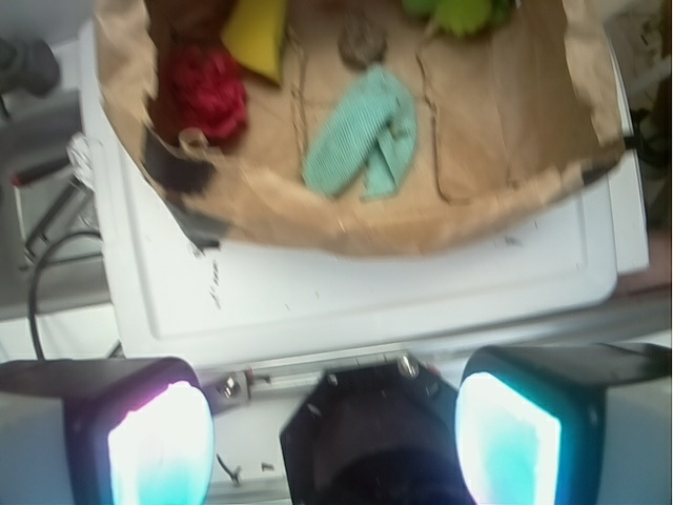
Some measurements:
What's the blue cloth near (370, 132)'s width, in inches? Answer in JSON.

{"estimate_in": 2.8}

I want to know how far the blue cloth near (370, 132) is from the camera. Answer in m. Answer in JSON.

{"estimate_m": 0.242}

